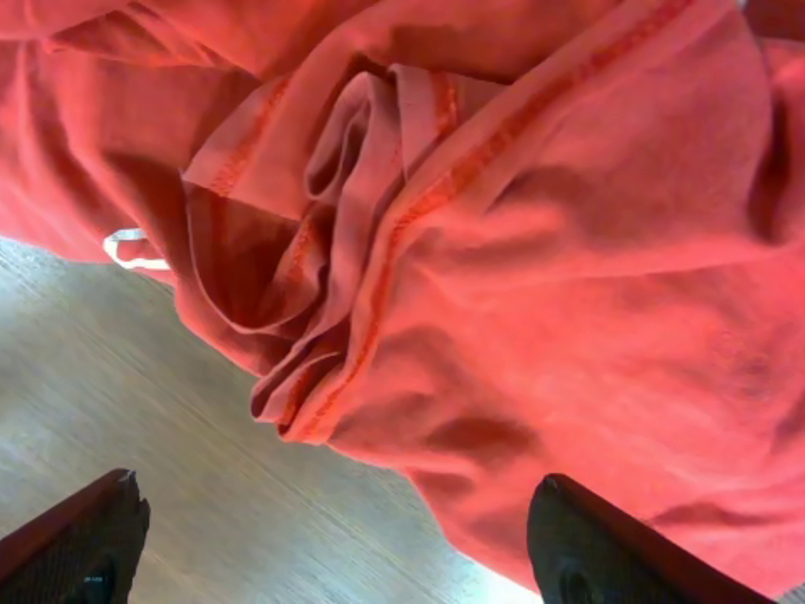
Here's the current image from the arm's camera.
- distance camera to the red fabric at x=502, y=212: 13.3 centimetres
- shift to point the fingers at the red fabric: 4.0 centimetres right; 3.5 centimetres up
